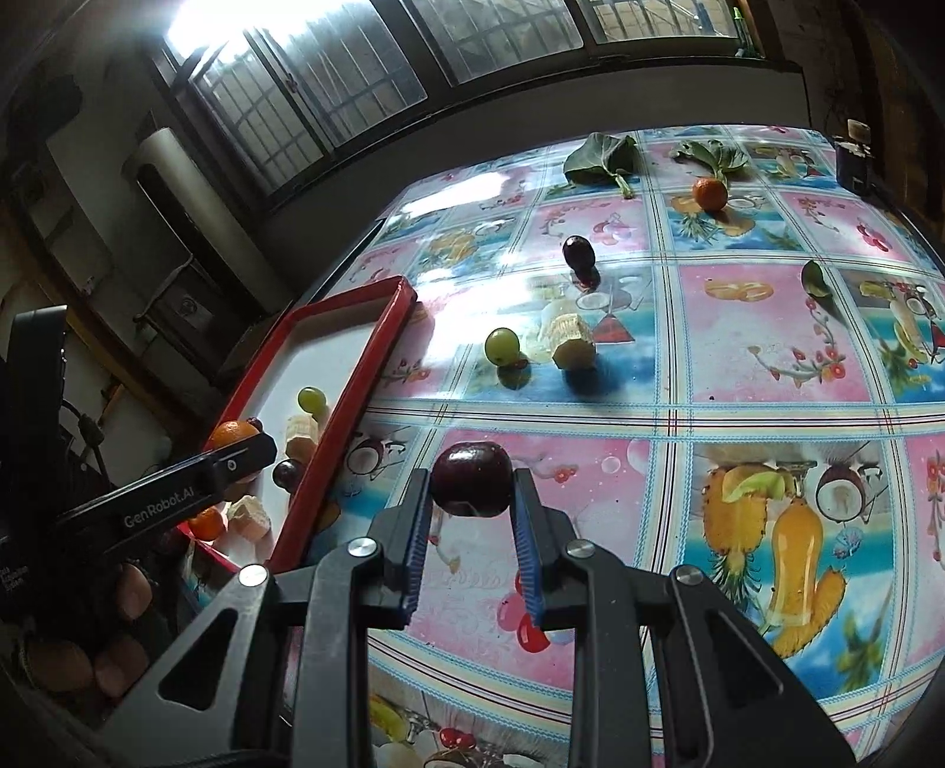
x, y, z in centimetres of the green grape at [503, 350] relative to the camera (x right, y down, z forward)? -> (2.2, -2.5, 23.2)
